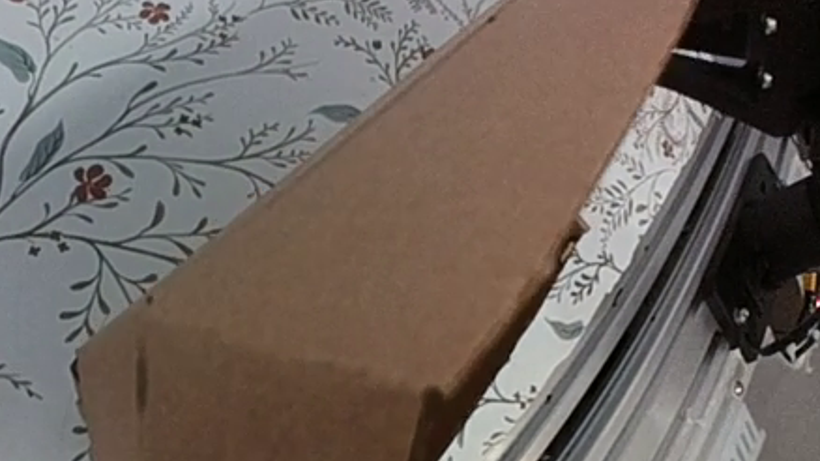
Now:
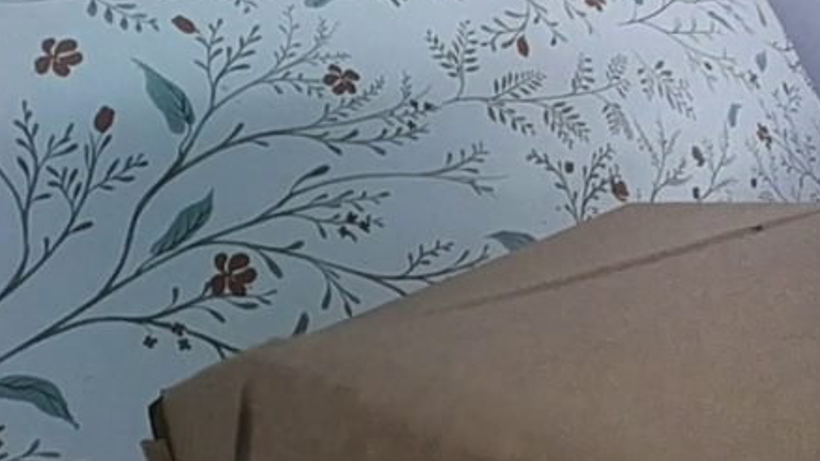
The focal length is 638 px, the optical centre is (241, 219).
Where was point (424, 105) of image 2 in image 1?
[231, 18]
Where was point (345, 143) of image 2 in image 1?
[167, 61]
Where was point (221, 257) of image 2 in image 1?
[80, 171]
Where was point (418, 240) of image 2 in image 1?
[247, 126]
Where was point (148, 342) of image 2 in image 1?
[33, 251]
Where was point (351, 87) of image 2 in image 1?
[164, 16]
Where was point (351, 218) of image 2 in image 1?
[183, 119]
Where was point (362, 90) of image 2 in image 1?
[174, 17]
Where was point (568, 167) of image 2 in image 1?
[376, 45]
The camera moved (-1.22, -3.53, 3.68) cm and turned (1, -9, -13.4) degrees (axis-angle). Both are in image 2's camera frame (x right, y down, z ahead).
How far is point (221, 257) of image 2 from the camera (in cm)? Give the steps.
In image 1: (80, 171)
Lens distortion: small
Without the rotation = (80, 171) rotated by (-1, 9, 13.4) degrees = (196, 160)
Disparity in y = 160 - 257 = -97 px
Pixels from centre = 160 - 219 = -59 px
Depth = (focal length * move down - pixels from centre * move ahead) / disparity = (638 * (-3.53) - (-59) * 3.68) / (-97) = (-2252.14 - (-217.12)) / (-97) = -2035.02 / (-97) = 21.0 cm
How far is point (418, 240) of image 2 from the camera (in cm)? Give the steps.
In image 1: (247, 126)
Lens distortion: small
Without the rotation = (247, 126) rotated by (-1, 9, 13.4) degrees = (368, 152)
Disparity in y = 152 - 240 = -88 px
Pixels from centre = 152 - 219 = -67 px
Depth = (focal length * move down - pixels from centre * move ahead) / disparity = (638 * (-3.53) - (-67) * 3.68) / (-88) = (-2252.14 - (-246.56)) / (-88) = -2005.58 / (-88) = 22.8 cm
